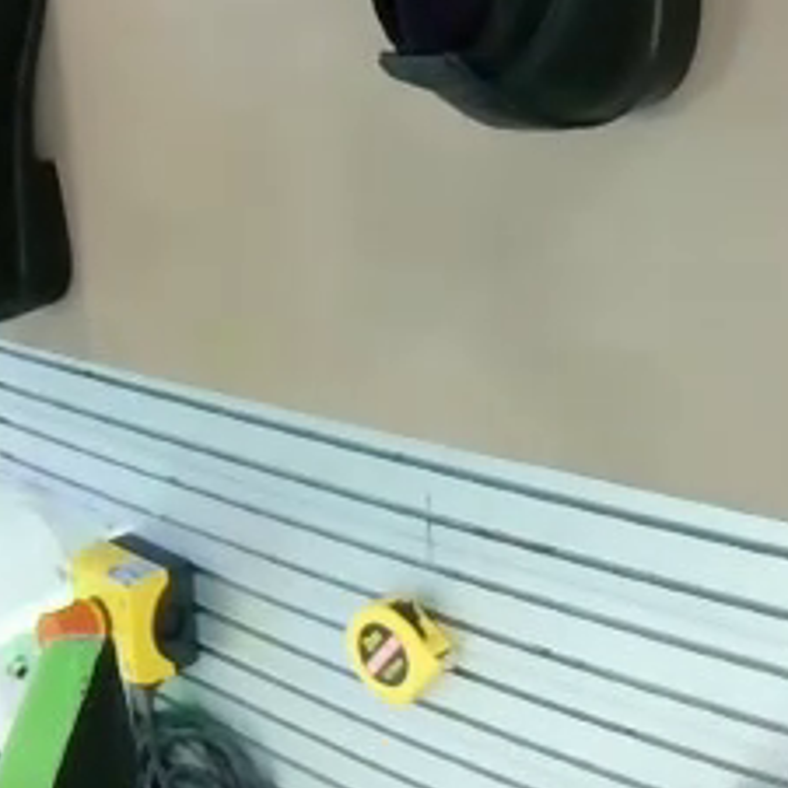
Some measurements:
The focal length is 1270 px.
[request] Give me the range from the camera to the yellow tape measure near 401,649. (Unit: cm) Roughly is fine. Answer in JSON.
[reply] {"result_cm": 70}
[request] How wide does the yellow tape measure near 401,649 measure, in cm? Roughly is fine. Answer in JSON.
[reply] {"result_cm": 6}
